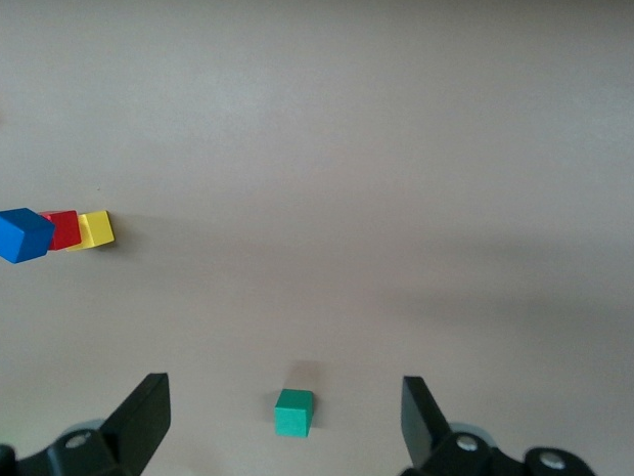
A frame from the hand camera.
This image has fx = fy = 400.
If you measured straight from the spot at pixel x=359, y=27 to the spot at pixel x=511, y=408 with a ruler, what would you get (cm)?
58.5 cm
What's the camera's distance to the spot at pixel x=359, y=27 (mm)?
512 mm
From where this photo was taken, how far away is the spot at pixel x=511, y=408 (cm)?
58.7 cm
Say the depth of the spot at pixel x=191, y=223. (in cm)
60.3 cm
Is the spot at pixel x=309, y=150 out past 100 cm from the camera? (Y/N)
N
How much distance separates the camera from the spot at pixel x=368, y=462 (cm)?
64.3 cm
